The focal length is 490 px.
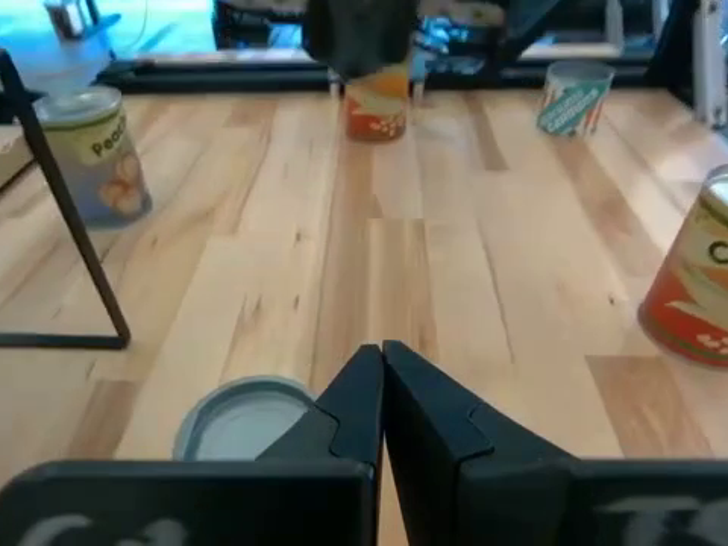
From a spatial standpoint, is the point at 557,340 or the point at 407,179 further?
the point at 407,179

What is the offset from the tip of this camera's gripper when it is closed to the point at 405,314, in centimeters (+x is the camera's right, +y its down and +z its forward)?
(2.5, 0.8, 22.5)

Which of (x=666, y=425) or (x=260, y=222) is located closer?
(x=666, y=425)

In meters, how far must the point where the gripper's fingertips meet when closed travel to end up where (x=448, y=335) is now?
0.218

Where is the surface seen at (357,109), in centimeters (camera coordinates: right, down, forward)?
(-0.8, -16.9, 51.2)

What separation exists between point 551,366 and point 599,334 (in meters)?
0.047

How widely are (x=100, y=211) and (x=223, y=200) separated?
10.3cm

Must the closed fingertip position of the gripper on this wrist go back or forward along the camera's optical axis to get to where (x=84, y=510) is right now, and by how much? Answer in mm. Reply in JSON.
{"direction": "back", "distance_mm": 75}

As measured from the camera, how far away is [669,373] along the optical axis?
0.300 meters

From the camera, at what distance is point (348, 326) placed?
32.5 cm

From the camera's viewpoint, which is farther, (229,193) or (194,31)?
(194,31)

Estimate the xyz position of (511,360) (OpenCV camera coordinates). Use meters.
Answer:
(0.090, 0.053, 0.306)

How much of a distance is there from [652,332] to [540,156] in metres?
0.243

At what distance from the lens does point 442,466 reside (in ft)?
0.214

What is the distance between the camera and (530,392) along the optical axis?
28.8 cm

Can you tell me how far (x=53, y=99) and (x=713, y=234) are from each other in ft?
1.503

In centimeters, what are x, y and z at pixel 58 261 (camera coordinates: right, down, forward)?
(-24.3, -0.9, 37.3)

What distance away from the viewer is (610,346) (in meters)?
0.315

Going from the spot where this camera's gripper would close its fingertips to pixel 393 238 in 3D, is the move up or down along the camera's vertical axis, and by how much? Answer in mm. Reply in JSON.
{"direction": "up", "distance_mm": 48}

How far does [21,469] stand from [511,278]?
0.326m

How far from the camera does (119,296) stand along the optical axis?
1.130 ft

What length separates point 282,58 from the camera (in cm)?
69.9

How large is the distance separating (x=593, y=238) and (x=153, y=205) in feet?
1.238

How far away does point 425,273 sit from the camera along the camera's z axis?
0.368 m

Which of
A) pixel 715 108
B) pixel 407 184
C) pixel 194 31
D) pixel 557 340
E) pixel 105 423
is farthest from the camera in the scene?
pixel 194 31

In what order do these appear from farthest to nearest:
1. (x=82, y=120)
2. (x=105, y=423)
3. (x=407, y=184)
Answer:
1. (x=407, y=184)
2. (x=82, y=120)
3. (x=105, y=423)

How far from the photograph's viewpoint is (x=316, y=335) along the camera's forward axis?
0.319 meters
